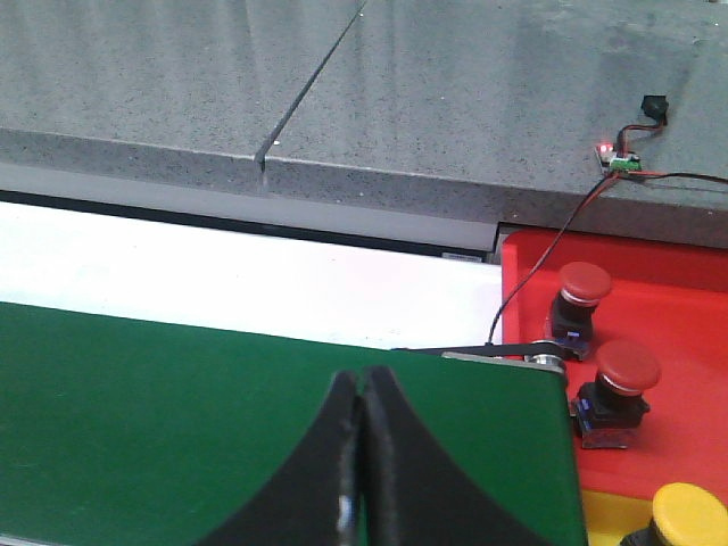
Question: Which one's further back, the spot at pixel x=217, y=218 or the spot at pixel x=474, y=420?
Answer: the spot at pixel x=217, y=218

Question: Report the depth value at the spot at pixel x=431, y=242.
Answer: 55.1 cm

Question: By what amount is the spot at pixel x=160, y=209 deeper than the spot at pixel x=248, y=158?
Answer: 8.6 cm

Question: Which is farther out, the spot at pixel x=100, y=446 or the spot at pixel x=422, y=101?
Answer: the spot at pixel x=422, y=101

Question: How far do you reckon the spot at pixel x=248, y=158 is from the spot at pixel x=217, y=218?
Answer: 10.4 cm

Question: What's the spatial distance between the spot at pixel x=474, y=420 and the spot at pixel x=431, y=242?
Answer: 24.9 cm

